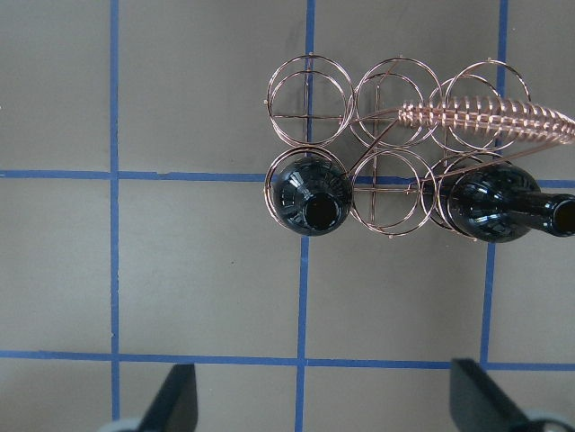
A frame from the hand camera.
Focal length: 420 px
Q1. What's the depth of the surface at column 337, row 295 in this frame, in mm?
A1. 541 millimeters or so.

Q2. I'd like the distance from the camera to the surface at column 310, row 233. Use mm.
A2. That's 335 millimeters.

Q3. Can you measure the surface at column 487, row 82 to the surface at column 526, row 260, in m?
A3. The distance is about 0.231 meters.

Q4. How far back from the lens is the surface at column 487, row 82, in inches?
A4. The surface at column 487, row 82 sits about 18.8 inches away.

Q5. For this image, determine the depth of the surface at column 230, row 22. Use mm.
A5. I'd estimate 515 millimeters.

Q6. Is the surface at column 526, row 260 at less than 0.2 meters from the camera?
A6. no

